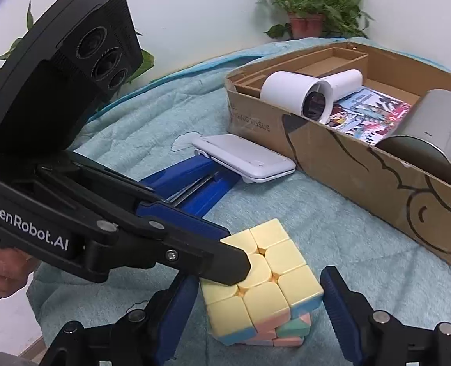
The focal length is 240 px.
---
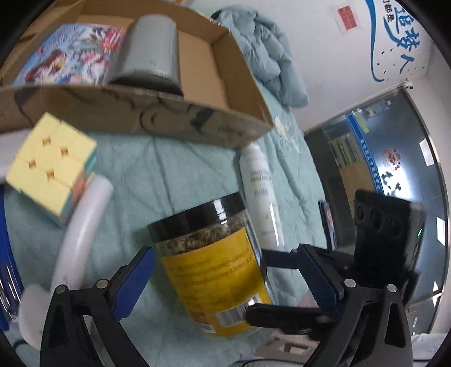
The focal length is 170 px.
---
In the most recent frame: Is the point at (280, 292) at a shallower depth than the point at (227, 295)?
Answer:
no
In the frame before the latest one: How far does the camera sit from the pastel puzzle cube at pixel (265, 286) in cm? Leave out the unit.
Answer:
11.2
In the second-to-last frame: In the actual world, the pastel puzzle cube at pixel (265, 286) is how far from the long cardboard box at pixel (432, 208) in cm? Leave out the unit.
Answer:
14.2
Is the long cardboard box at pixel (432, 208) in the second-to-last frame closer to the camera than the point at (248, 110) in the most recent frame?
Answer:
yes
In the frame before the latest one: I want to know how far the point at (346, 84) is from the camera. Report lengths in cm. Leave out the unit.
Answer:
26.6
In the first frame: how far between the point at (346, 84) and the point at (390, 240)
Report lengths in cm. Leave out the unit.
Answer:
20.7
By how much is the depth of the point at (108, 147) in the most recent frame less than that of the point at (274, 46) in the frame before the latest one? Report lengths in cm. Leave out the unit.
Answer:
48.4
